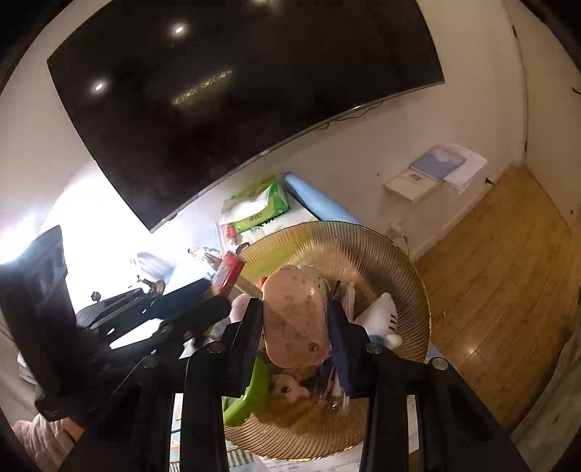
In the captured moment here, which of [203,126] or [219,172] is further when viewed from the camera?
[219,172]

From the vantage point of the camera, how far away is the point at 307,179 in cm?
61.0

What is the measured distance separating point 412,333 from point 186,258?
59.5cm

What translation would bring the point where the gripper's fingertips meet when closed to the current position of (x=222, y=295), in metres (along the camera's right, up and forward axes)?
(-0.051, 0.005, 0.015)

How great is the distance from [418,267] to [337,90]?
1009 millimetres

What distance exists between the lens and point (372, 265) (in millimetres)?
255

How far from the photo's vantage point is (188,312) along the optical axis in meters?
0.126

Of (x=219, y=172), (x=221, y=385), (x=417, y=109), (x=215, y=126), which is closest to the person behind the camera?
(x=221, y=385)

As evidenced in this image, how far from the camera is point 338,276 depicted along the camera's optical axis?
0.291 meters

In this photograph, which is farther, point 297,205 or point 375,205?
point 375,205

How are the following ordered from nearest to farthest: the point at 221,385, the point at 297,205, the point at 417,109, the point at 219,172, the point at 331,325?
the point at 221,385 < the point at 331,325 < the point at 219,172 < the point at 297,205 < the point at 417,109

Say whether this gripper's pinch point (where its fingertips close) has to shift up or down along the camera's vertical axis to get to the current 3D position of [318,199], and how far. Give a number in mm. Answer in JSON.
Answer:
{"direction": "up", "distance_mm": 121}

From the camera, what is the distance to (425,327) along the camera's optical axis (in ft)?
0.493

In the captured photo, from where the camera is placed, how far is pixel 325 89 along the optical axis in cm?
38.5

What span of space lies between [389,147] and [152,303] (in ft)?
2.509

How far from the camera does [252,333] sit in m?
0.091

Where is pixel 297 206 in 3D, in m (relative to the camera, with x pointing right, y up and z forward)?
(0.004, 0.093, 0.486)

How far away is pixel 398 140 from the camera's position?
25.55 inches

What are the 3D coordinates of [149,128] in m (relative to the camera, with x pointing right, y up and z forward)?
(-0.266, 0.219, 0.301)

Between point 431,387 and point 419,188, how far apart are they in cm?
74.7

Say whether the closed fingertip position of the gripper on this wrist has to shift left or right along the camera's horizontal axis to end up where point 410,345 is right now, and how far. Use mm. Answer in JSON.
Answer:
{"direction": "right", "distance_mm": 94}

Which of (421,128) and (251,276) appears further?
(421,128)

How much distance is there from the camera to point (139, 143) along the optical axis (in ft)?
1.009

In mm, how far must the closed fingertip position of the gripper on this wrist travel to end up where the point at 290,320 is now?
16

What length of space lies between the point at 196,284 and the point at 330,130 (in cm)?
55.3

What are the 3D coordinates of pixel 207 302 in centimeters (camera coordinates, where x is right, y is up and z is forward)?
(-5.7, -3.5, 13.4)
